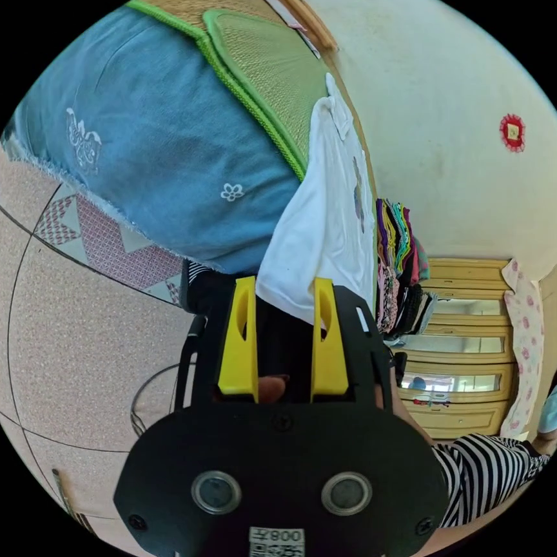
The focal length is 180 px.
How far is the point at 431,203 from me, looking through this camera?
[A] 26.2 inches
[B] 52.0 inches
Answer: B
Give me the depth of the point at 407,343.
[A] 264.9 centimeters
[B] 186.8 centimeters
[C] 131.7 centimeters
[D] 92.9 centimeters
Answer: B
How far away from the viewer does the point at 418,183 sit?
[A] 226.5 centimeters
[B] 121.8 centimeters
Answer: B
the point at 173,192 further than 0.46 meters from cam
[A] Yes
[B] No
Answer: B
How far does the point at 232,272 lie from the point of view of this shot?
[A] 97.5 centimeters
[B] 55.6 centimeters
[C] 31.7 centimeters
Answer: B
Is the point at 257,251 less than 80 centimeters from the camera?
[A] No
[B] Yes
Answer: B
